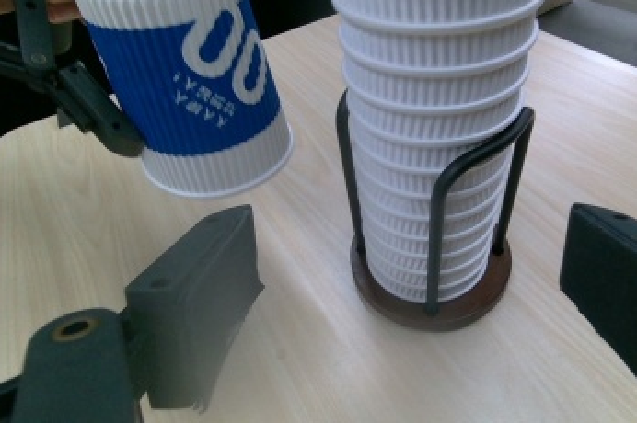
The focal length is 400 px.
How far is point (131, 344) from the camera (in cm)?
6.1
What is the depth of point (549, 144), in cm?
35.3
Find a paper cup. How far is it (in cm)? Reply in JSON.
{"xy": [172, 30], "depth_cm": 13.9}
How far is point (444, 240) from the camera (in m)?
0.20
